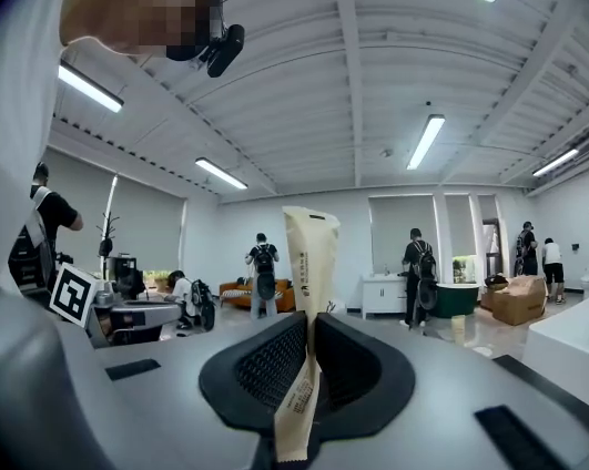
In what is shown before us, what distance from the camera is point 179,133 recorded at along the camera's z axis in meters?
2.037

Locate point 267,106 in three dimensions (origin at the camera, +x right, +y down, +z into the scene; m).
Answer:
(-0.344, -1.503, 1.689)

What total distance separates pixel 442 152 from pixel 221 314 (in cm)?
509.5

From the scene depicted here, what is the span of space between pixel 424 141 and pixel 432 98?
52.4 cm

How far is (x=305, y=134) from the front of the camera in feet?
7.109

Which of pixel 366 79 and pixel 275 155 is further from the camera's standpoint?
pixel 275 155

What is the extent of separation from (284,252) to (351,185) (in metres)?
2.101

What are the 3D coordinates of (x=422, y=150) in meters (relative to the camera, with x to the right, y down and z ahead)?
(1.617, -1.098, 1.654)

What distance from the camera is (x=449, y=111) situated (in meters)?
1.249

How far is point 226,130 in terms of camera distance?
6.797 ft

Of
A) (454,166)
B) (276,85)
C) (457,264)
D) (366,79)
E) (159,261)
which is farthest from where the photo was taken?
(159,261)

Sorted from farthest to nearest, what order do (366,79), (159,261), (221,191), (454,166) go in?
(221,191)
(159,261)
(454,166)
(366,79)

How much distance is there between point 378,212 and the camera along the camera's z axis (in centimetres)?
331.7

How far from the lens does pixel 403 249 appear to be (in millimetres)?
3042

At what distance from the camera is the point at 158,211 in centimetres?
325.4

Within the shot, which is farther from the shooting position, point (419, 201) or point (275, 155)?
point (419, 201)

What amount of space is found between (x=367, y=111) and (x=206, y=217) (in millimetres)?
4343

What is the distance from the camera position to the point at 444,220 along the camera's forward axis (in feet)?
9.058

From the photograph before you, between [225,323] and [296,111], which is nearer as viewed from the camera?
[296,111]

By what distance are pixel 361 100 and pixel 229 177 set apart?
238.1cm

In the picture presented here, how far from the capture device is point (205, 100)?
1.527 meters

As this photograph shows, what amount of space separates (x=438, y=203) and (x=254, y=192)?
4372 millimetres

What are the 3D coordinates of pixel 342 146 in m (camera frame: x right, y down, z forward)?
(0.728, -1.388, 2.370)
